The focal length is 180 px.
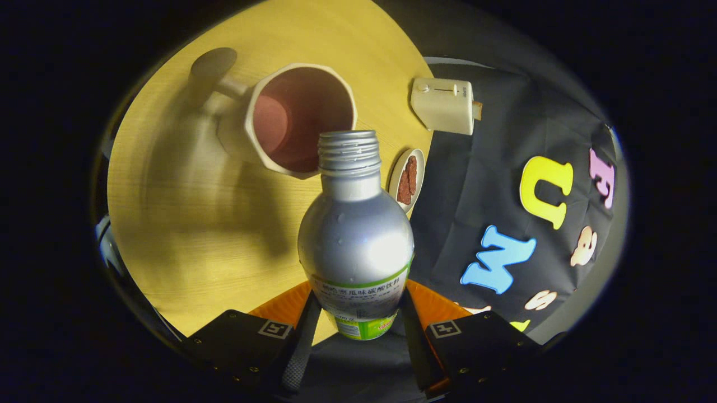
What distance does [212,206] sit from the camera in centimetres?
16.2

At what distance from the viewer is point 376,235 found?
7.8 cm

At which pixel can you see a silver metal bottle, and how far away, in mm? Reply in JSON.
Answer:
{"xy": [355, 235], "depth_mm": 76}

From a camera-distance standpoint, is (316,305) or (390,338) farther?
(390,338)

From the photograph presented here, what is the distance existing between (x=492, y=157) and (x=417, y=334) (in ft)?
2.511

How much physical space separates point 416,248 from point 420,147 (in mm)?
480

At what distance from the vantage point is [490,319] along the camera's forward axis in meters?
0.062

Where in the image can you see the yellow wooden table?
(185, 224)

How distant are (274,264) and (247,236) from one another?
80mm

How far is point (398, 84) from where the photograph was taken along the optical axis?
349 mm

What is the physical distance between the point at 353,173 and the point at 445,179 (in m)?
0.698

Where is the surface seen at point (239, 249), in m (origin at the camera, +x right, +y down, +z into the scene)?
(-0.171, 0.064, 0.206)

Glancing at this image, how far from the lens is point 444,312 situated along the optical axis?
0.285 ft

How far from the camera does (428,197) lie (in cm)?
71.7

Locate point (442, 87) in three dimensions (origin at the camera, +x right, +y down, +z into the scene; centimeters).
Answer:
(19.6, -34.6, 32.3)

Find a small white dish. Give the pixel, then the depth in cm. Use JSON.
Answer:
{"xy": [408, 177], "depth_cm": 49.2}

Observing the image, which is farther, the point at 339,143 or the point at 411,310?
the point at 411,310

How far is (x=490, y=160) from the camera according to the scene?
22.79 inches

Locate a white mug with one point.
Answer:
[299, 115]

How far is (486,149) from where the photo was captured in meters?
0.581

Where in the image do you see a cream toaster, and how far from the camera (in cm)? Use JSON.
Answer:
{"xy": [443, 105], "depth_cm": 33.2}

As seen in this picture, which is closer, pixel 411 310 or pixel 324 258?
pixel 324 258
